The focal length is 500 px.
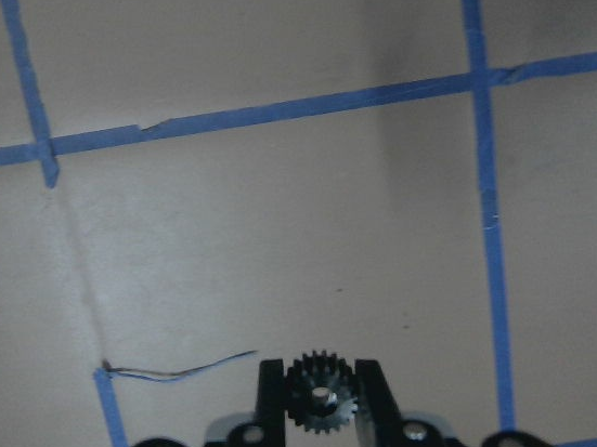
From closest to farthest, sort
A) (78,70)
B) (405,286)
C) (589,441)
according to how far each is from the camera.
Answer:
(78,70) < (405,286) < (589,441)

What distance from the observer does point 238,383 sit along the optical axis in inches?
12.46

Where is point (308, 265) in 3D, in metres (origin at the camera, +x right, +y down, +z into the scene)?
(0.006, 0.025, 0.301)

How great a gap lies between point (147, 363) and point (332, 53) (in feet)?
0.704

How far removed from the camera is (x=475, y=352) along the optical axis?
31.7 centimetres

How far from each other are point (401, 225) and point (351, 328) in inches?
2.76

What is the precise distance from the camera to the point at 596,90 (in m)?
0.284

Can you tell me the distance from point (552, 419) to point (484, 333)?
0.250 feet

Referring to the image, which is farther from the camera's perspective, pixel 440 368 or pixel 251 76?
pixel 440 368

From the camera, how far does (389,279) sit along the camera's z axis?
0.305 metres

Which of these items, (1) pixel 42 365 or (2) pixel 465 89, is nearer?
(2) pixel 465 89

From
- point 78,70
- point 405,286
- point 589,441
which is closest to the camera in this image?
point 78,70

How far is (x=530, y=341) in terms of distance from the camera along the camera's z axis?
0.317 metres

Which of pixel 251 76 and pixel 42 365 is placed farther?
pixel 42 365

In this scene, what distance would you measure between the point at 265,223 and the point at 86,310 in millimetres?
121

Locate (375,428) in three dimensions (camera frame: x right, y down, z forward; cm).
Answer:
(1.7, 4.6, 11.6)

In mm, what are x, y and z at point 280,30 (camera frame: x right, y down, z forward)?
(-10, -105, 270)

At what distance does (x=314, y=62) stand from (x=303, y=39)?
1.3 centimetres

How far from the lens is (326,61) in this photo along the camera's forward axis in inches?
10.82

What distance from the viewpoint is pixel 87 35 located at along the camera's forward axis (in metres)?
0.267

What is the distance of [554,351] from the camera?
31.9cm

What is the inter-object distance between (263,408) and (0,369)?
0.848 ft

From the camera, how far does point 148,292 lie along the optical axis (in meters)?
0.301
